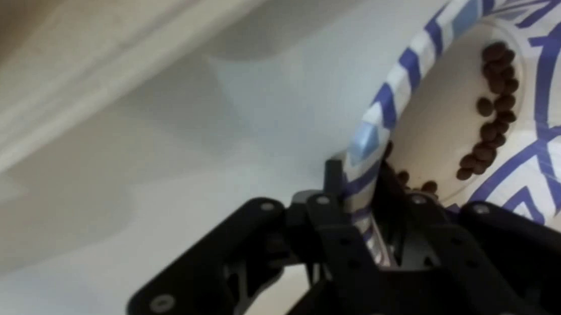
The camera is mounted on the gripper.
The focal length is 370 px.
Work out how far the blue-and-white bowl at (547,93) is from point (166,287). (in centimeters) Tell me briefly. My estimate is 19.4 centimetres.
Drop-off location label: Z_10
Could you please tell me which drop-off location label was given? Z_10
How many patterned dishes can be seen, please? There is one patterned dish in view.
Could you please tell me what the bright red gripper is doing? The gripper is actually black, and it is at the rim of a patterned bowl or plate.
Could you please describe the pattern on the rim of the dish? It has blue geometric stripes and angular shapes on a white background.
